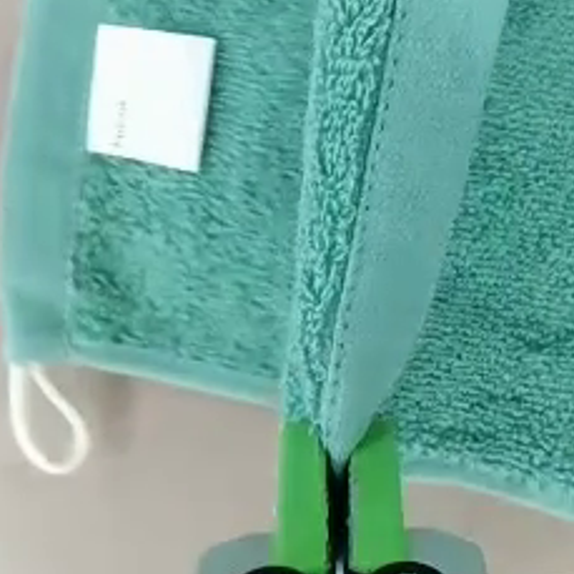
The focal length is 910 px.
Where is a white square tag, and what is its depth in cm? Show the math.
Location: (156, 93)
Endpoints: (142, 161), (157, 32)
Size in the image = √((157 - 142)² + (161 - 32)²) = 130 px
Actual size ≈ 3.0 cm
Depth = focal length · actual size / size in the image = 910 · 3.0 / 130 = 21.0 cm
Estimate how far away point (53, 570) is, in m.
0.250
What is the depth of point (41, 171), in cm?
21.2
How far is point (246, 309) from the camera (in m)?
0.211
